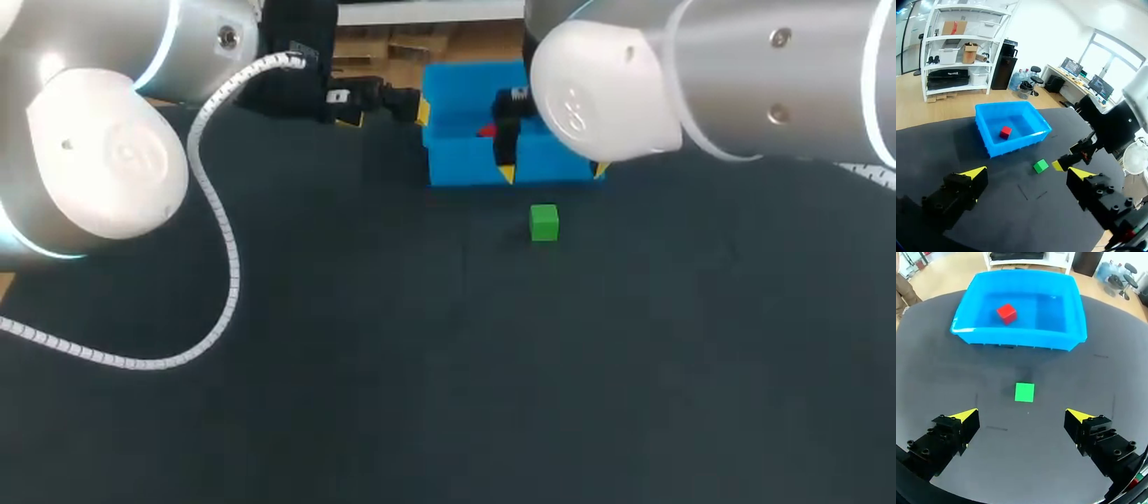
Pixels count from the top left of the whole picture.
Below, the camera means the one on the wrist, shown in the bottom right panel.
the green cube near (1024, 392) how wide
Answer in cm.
Looks like 3.2 cm.

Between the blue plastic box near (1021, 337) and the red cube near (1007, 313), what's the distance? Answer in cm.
About 6.9 cm apart.

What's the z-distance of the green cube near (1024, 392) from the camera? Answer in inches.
7.5 in.

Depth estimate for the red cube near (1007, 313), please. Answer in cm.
I'd say 21.1 cm.

